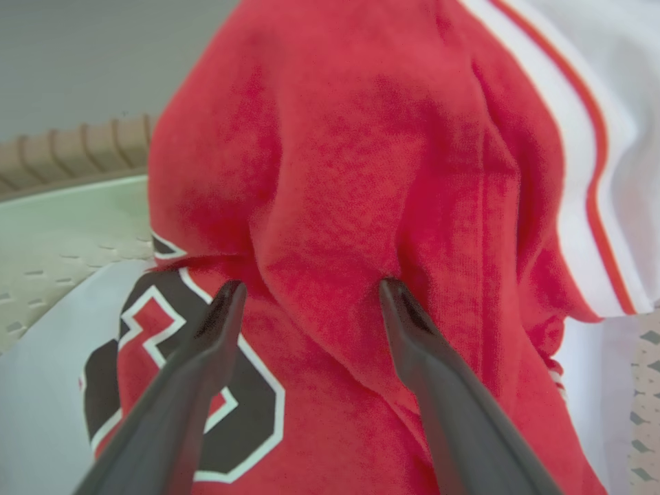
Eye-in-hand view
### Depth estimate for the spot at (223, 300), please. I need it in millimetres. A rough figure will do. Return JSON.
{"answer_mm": 91}

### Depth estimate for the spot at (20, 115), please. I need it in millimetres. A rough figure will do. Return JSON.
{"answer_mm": 212}

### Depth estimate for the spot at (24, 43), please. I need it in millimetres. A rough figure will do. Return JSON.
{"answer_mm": 220}

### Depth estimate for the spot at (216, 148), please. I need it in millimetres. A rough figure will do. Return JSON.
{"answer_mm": 87}

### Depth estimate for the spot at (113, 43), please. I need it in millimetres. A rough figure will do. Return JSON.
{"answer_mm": 231}

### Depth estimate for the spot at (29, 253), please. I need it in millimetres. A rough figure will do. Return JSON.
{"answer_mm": 105}

